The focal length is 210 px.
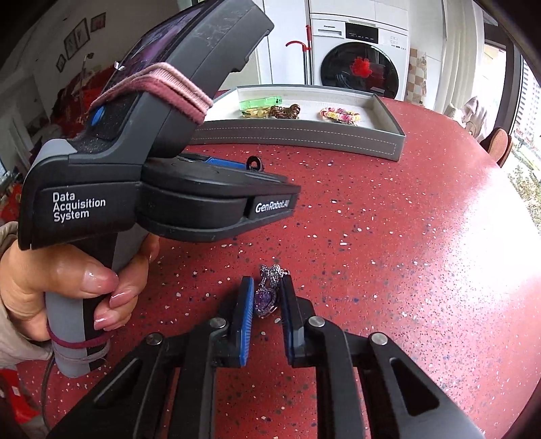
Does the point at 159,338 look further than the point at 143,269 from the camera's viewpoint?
No

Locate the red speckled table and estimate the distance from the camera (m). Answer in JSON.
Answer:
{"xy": [389, 236], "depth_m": 0.147}

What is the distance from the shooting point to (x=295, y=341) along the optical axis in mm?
67

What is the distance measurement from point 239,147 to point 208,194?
0.213 m

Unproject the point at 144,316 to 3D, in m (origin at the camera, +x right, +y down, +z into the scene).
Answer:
(-0.088, 0.063, 0.125)

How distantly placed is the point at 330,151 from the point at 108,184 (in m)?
0.236

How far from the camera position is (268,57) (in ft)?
3.150

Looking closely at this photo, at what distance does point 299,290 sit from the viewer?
130 mm

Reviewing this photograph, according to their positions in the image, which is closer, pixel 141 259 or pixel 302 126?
pixel 141 259

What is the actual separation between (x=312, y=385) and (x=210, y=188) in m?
0.114

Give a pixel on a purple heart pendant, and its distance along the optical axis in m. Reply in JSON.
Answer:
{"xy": [266, 299], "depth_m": 0.118}

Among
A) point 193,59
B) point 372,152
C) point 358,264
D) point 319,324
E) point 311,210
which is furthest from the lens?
point 372,152

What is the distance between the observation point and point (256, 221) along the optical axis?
85 millimetres

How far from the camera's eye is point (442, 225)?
146 mm

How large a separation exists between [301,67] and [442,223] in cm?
130.8

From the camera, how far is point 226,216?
0.068 metres

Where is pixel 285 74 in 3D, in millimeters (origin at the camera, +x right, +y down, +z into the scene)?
(132, -996, 1047)

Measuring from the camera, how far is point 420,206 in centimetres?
16.3

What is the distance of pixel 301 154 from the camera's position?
22.8cm
